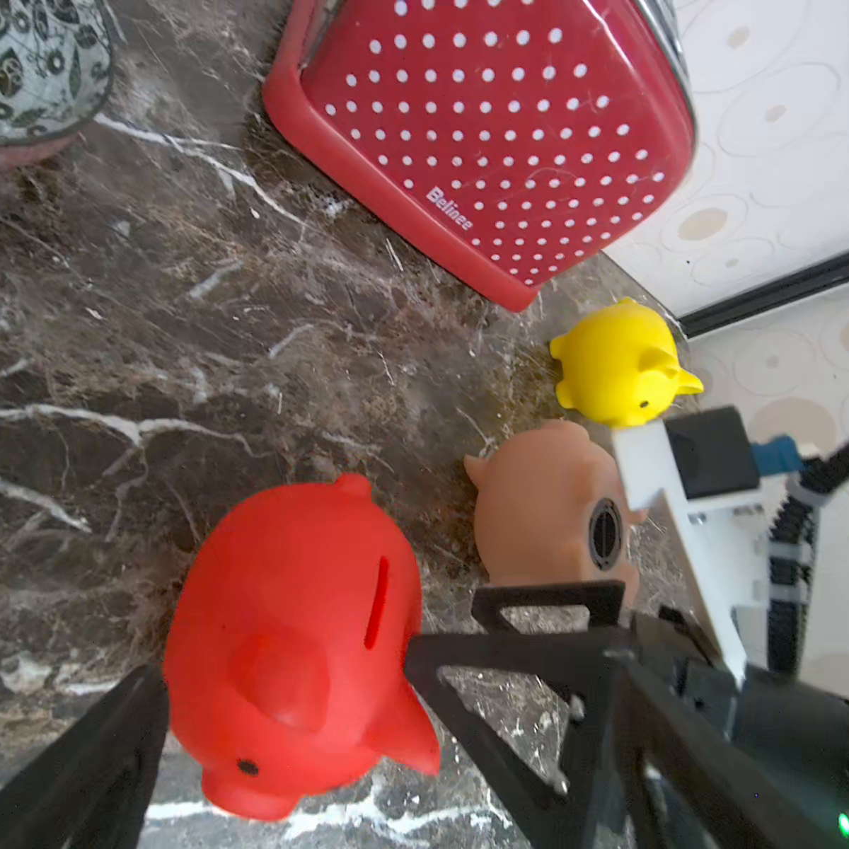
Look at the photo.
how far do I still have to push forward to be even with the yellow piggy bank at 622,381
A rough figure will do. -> about 34cm
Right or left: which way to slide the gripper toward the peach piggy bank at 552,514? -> right
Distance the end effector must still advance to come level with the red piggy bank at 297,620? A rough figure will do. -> about 5cm
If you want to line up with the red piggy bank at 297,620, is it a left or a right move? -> left
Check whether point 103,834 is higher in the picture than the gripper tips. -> no
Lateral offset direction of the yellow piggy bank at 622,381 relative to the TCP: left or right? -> right
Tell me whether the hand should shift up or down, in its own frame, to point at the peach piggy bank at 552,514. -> down
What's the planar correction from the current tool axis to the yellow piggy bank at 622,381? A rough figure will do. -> right 22cm, then down 8cm
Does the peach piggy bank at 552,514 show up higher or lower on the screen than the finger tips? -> higher
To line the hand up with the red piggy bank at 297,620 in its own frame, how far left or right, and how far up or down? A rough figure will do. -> left 3cm, then down 4cm
